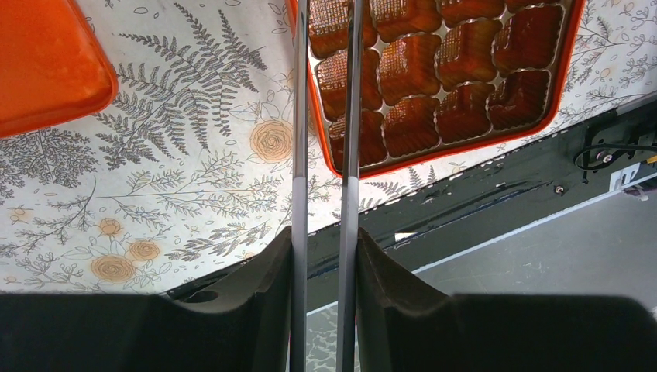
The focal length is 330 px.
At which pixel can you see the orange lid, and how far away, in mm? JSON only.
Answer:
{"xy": [47, 63], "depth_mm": 224}

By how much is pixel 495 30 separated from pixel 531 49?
3.4cm

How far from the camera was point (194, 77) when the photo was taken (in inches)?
9.80

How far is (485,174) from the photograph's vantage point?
0.357m

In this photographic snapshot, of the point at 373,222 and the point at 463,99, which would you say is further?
the point at 373,222

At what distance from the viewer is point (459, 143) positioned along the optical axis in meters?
0.264

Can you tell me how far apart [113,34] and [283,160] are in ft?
0.501

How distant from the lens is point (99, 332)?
0.103ft

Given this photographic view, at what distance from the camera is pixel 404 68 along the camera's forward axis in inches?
9.11

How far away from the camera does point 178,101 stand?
25.7 centimetres

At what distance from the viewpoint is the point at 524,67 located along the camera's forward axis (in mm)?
245

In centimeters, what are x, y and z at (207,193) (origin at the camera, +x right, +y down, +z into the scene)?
(-11.4, 0.4, 30.8)

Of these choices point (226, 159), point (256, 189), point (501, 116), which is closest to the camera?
point (501, 116)

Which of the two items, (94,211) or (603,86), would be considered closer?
(94,211)

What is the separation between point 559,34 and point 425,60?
3.71 inches

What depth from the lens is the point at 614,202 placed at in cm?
42.2

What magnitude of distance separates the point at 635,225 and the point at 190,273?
587mm

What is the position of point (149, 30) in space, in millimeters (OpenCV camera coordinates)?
(-124, -109, 227)

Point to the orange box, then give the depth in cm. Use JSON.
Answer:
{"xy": [524, 46], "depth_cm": 23.6}
